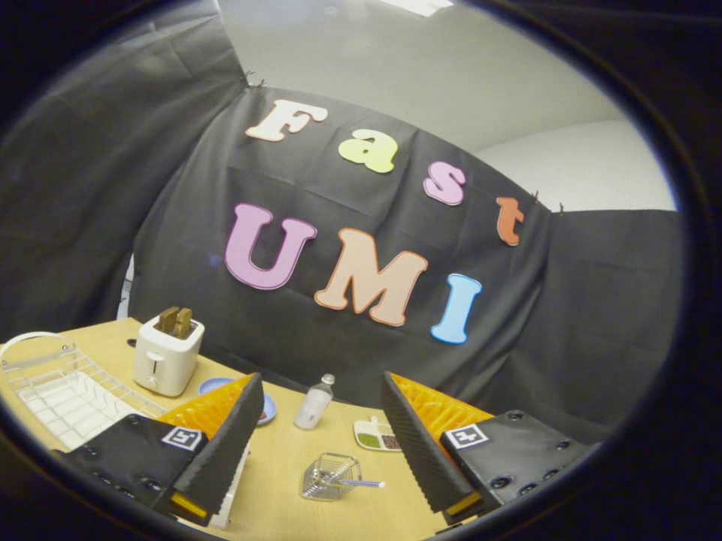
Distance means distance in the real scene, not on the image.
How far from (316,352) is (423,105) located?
8.116 feet

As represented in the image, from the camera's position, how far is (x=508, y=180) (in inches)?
42.63

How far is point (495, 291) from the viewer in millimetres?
980

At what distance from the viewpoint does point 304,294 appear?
82.1 centimetres

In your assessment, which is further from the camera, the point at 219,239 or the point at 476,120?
the point at 476,120

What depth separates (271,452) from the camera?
360 millimetres

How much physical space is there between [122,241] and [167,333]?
0.564 metres

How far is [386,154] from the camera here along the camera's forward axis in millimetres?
936

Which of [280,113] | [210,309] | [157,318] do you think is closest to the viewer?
[157,318]

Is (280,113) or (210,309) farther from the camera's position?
(280,113)

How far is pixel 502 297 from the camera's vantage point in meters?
0.973

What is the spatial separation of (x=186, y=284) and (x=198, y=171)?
528 millimetres

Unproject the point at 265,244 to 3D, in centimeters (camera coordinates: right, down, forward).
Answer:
(-33.0, -10.6, 80.7)

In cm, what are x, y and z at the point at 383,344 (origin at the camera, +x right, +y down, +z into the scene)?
(8.6, 30.7, 85.9)

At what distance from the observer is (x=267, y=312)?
0.793 m

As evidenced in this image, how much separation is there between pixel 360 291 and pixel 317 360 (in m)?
0.324

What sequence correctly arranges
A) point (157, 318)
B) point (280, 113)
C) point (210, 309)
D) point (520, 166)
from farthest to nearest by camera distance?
point (520, 166)
point (280, 113)
point (210, 309)
point (157, 318)

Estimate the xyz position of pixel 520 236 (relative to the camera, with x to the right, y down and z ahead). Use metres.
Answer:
(0.814, -0.203, 1.046)

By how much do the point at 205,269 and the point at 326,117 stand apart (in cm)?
90.7

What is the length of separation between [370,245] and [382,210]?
0.535 feet

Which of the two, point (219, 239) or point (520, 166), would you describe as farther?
point (520, 166)

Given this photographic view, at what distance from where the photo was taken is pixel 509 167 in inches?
66.91

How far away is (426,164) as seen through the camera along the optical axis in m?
0.971
